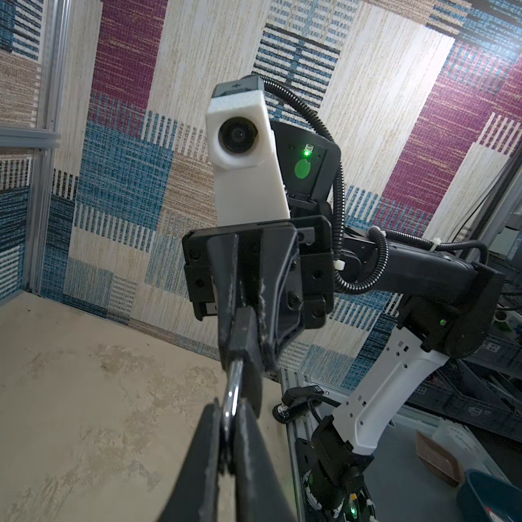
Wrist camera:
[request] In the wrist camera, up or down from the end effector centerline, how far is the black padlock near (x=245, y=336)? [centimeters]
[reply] I'd say 0.7 cm up.
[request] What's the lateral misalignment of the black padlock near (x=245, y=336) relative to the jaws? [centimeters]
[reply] I'd say 0.8 cm to the right.
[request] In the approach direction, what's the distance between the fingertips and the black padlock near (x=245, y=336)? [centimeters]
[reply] Roughly 2.9 cm.
